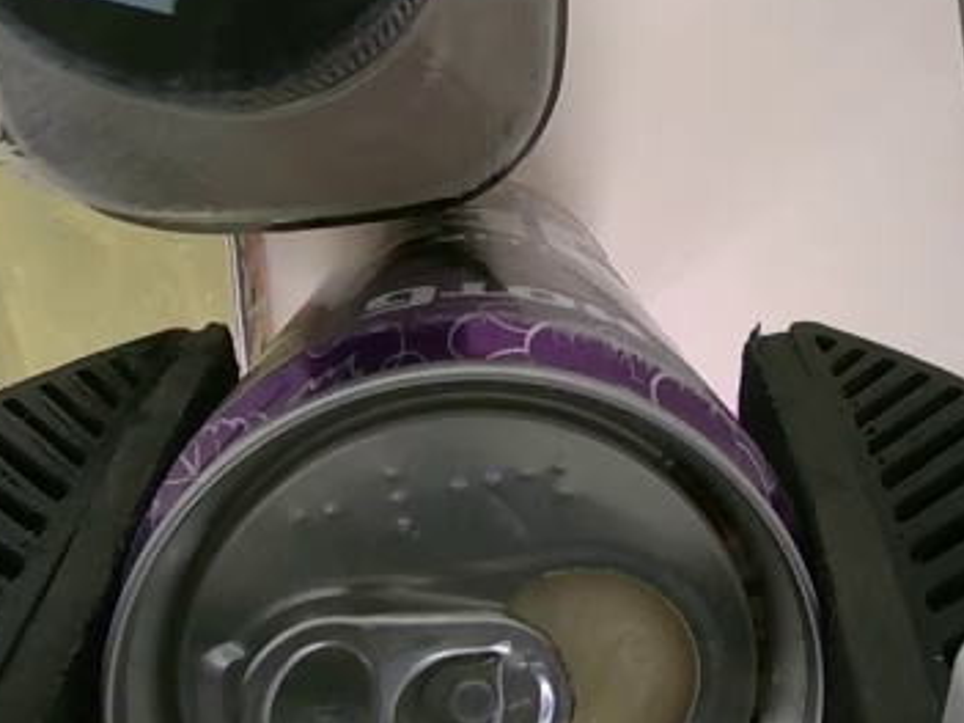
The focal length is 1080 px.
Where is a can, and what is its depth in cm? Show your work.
Location: (460, 672)
Opposite edges: (132, 569), (799, 564)
Size in the image = √((799 − 132)² + (569 − 564)²) = 667 px
Physical size ≈ 5.0 cm
Distance from the camera = focal length × physical size ÷ size in the image = 1080 × 5.0 ÷ 667 = 8.1 cm
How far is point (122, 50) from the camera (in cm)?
7.7
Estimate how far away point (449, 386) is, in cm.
8.4
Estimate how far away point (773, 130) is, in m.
0.252
